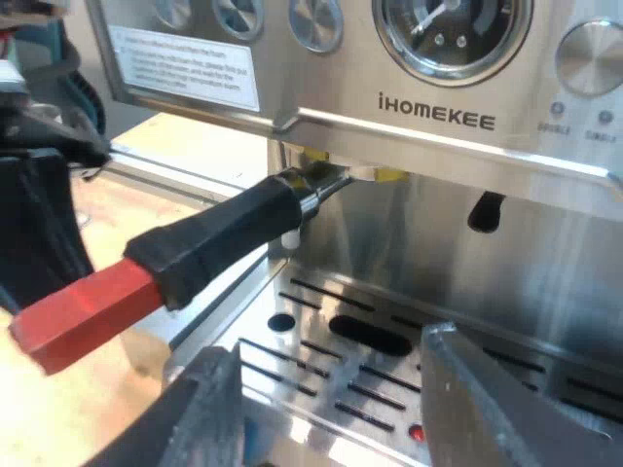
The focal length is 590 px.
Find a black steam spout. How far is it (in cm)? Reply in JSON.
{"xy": [485, 209], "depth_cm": 26.7}
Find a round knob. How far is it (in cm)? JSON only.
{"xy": [589, 53], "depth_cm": 15.8}
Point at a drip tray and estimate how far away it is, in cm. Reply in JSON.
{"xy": [321, 360], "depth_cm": 36.4}
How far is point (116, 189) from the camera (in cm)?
62.6
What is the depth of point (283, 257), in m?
0.446
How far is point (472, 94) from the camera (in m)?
0.182
